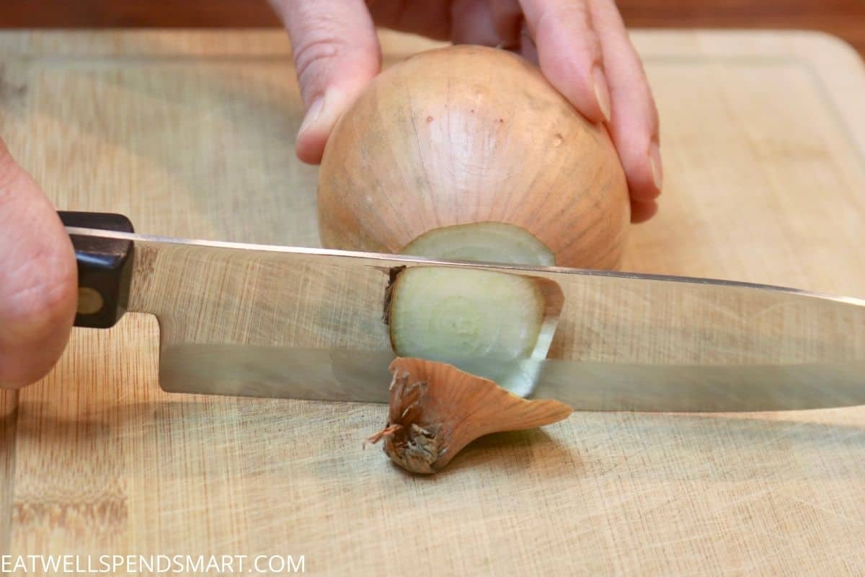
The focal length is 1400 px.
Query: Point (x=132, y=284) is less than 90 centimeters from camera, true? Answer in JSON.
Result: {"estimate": true}
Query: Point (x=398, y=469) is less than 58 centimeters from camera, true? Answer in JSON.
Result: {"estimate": true}
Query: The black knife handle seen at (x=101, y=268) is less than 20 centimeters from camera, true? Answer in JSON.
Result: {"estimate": false}
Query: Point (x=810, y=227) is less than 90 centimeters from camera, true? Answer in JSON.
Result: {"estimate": true}
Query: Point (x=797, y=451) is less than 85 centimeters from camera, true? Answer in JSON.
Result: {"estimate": true}
